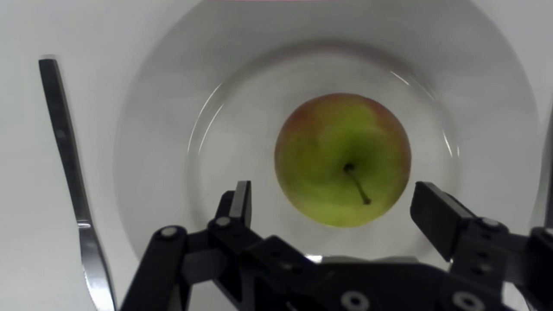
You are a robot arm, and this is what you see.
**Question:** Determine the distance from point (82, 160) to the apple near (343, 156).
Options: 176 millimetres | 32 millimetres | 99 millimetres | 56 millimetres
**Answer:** 176 millimetres

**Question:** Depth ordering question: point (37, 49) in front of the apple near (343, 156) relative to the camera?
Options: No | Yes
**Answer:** No

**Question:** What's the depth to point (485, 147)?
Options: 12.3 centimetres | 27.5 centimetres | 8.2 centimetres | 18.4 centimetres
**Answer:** 18.4 centimetres

